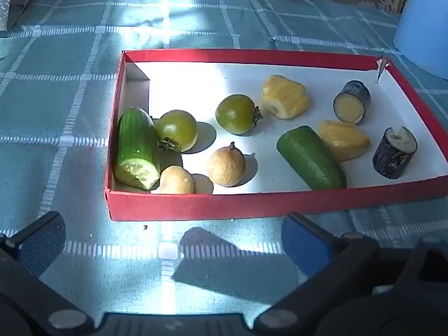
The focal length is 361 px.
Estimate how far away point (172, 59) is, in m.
0.373
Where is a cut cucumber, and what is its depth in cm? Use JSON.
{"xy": [137, 148], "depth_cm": 25.5}
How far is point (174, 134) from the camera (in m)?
0.280
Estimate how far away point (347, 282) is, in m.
0.068
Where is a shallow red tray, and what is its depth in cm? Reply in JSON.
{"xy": [282, 203], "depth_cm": 24.0}
